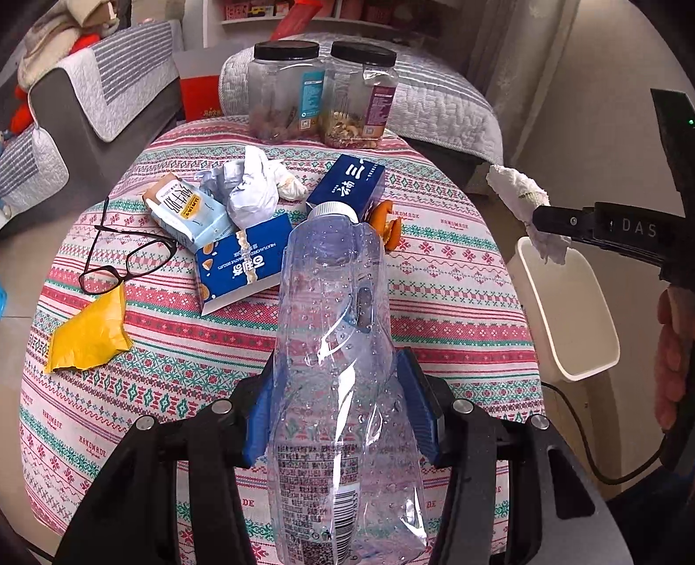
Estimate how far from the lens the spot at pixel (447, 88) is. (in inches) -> 15.2 inches.
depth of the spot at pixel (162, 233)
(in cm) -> 25.0 centimetres.
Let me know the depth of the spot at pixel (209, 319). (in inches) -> 8.4 inches.
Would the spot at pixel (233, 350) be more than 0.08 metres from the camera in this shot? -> Yes.
